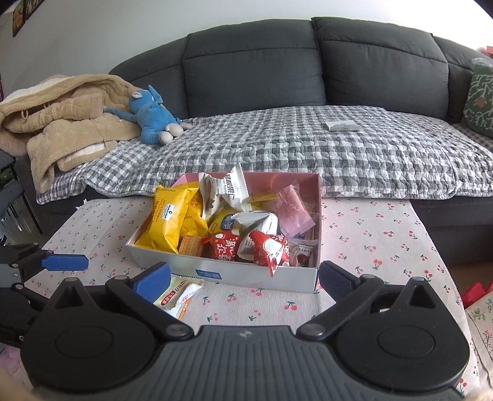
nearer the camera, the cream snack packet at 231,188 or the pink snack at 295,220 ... the pink snack
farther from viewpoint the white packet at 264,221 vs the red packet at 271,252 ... the white packet
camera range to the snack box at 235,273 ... 25 centimeters
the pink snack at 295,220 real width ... 4 centimeters
